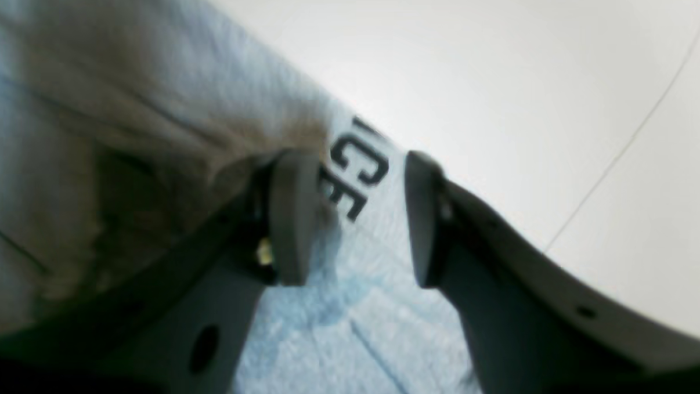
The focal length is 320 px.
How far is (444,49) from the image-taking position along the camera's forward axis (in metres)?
0.187

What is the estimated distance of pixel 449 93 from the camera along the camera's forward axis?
19.3cm

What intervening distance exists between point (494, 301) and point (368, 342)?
152 millimetres

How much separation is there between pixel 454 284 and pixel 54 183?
0.598 feet

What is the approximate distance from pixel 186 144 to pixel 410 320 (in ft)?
0.556

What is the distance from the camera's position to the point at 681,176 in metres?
0.258

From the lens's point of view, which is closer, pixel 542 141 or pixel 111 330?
pixel 111 330

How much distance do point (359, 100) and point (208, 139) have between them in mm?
83

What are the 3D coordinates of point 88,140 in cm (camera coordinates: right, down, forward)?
(-12.3, -2.7, 15.2)

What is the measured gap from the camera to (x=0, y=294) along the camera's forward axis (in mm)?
152

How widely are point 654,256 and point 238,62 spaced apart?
35.5cm

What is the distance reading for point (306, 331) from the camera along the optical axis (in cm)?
19.1

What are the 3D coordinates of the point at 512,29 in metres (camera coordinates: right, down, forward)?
(0.102, -0.105, 0.196)

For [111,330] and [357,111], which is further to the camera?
[357,111]

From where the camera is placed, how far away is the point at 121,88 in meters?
0.152

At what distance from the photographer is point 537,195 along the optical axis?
0.223m

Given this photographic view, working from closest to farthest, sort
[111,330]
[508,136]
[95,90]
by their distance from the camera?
[111,330], [95,90], [508,136]

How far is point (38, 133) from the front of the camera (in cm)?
14.7

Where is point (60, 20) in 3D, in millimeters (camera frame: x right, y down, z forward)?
(-129, -79, 142)

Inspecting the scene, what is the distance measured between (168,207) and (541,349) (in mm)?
169

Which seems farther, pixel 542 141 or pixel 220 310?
pixel 542 141

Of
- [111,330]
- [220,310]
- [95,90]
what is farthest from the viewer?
[95,90]

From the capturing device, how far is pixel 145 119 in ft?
0.512
